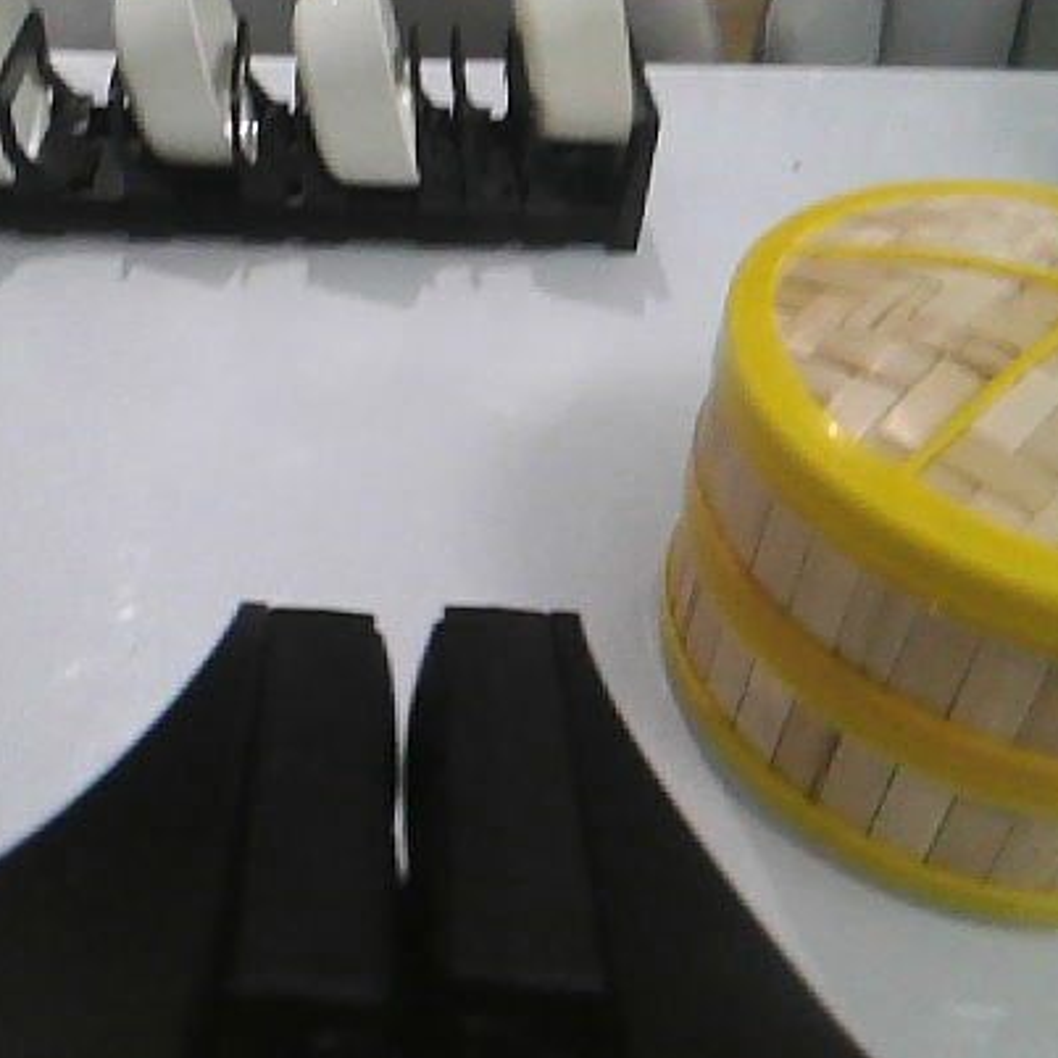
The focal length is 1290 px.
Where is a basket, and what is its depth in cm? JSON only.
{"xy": [956, 572], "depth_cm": 34.5}
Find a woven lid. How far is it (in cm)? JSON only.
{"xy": [985, 377], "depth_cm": 37.6}
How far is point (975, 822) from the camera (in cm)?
39.3
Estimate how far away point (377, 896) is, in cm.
7.9
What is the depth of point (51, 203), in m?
0.69
